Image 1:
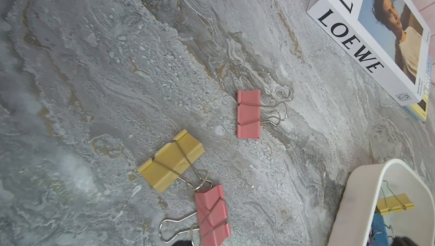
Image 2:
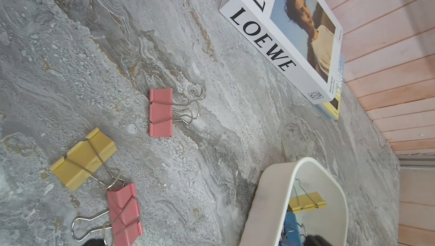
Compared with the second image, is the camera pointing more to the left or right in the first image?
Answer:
left
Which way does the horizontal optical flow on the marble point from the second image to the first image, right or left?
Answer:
right
